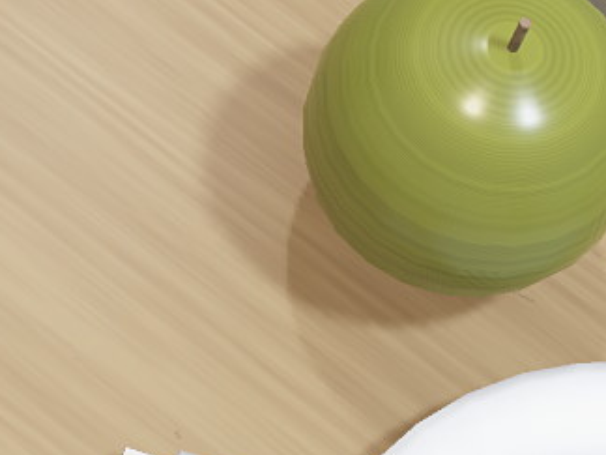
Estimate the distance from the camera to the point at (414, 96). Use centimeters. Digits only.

41.7

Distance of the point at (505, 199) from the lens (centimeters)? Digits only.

41.7

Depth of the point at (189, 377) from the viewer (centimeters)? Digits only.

45.1

